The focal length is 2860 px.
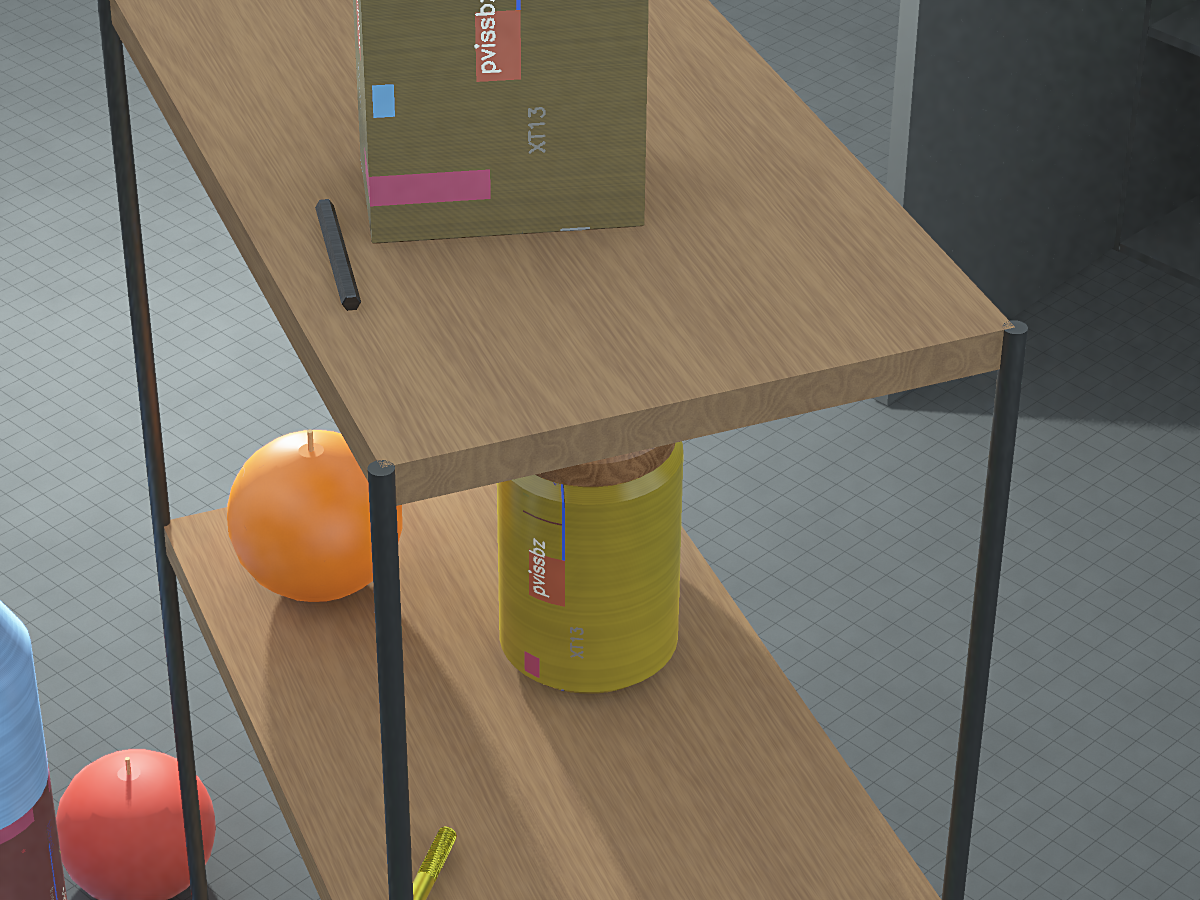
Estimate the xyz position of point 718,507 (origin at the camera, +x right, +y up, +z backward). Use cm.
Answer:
(7.5, -3.7, -181.6)

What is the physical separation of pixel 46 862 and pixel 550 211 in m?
0.542

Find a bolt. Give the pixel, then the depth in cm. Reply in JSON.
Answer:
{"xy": [433, 863], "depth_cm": 112.5}

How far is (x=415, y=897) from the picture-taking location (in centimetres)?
110.8

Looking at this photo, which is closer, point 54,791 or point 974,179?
point 54,791

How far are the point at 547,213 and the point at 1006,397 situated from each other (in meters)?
0.172

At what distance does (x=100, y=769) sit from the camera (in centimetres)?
149.9

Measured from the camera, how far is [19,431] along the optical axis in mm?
1879

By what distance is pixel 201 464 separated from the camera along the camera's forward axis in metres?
1.850

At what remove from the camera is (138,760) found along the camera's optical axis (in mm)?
1504

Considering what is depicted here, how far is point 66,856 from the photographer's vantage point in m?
1.492

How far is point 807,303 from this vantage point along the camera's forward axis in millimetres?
969

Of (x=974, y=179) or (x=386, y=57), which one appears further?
(x=974, y=179)

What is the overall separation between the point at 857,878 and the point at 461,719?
0.186 metres

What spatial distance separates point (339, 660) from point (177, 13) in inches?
11.38

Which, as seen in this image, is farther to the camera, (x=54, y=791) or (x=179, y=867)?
(x=54, y=791)

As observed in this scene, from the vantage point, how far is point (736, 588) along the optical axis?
1.749m

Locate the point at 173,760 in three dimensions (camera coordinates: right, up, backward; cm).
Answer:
(-22.6, -16.5, -151.5)
